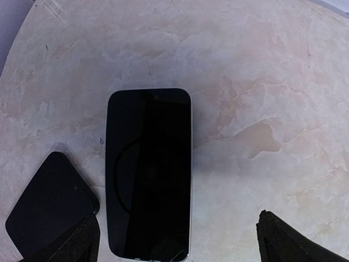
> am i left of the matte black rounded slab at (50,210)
No
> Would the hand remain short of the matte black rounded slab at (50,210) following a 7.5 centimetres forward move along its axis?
No
